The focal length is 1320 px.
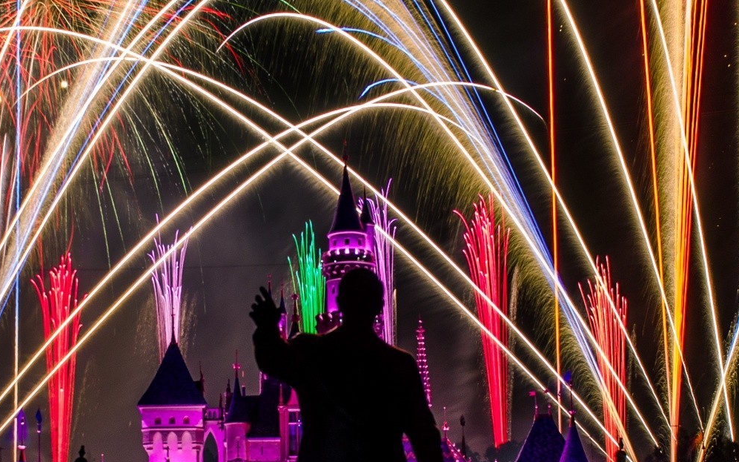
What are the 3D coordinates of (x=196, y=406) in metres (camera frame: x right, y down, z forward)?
(-10.17, 10.31, 76.46)

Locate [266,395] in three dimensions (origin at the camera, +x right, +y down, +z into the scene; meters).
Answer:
(-6.15, 9.83, 78.08)

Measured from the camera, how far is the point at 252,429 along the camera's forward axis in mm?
77017

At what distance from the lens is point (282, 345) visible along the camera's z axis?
10.2 m

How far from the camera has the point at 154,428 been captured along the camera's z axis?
76.2 metres

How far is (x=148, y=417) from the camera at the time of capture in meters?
76.4

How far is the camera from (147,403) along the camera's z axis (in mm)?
76628

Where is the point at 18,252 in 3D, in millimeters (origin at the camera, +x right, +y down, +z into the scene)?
(-10590, 640, 39155)

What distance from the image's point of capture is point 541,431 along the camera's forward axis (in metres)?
69.7

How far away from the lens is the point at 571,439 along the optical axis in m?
67.9

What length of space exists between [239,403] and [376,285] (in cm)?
6887

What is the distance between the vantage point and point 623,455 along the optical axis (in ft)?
85.1

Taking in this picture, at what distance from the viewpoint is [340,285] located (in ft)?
36.8
